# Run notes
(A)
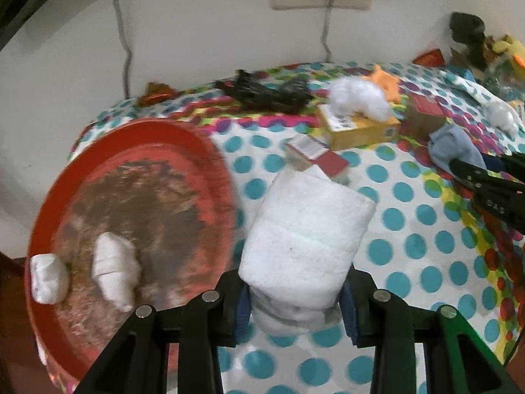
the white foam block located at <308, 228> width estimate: 4.2 cm
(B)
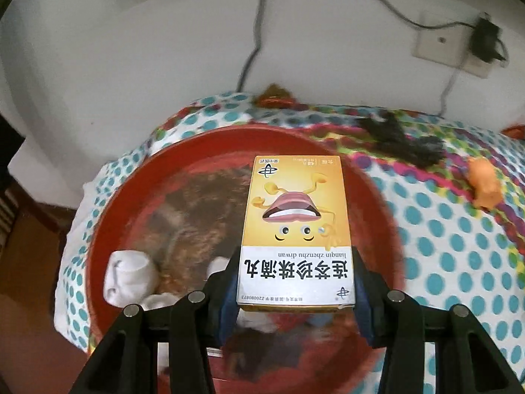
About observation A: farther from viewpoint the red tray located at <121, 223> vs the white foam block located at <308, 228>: the red tray
